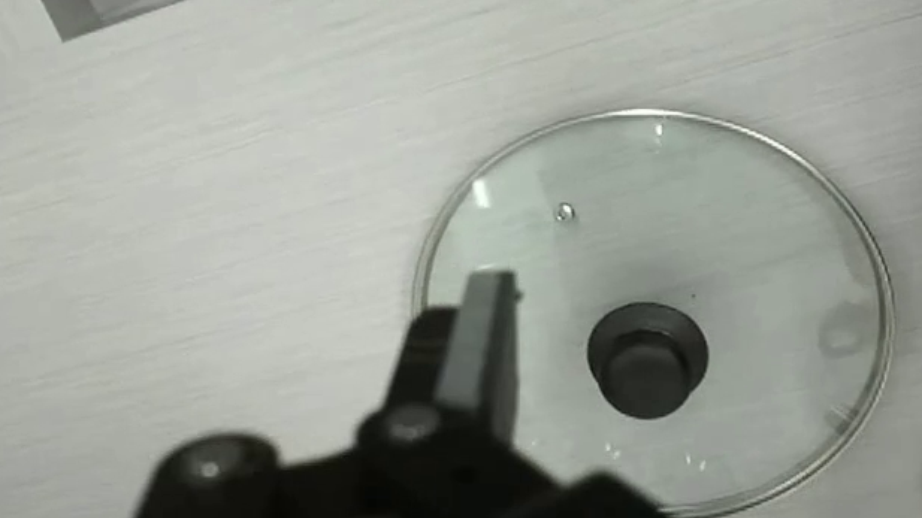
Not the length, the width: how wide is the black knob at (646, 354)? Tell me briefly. It's about 5.7 cm across.
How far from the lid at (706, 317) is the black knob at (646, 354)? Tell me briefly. roughly 7.0 cm
